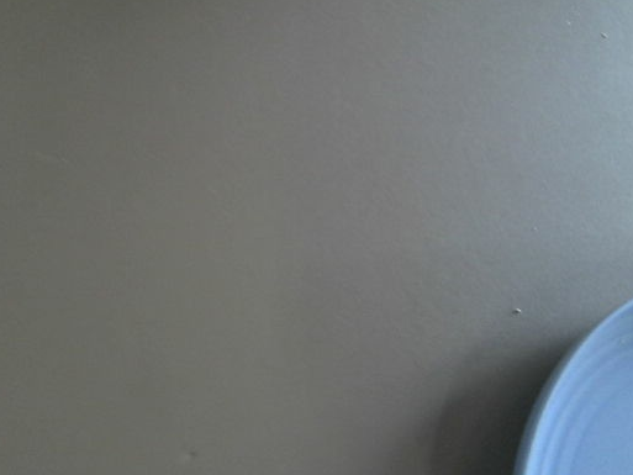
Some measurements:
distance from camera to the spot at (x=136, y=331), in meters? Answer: 0.229
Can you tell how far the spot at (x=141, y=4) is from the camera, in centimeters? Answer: 25.4
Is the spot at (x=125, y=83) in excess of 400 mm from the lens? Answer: no
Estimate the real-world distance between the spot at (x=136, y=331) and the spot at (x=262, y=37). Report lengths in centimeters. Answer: 14.3
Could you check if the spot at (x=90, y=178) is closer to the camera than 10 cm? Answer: no
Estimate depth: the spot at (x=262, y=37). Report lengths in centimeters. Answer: 26.7
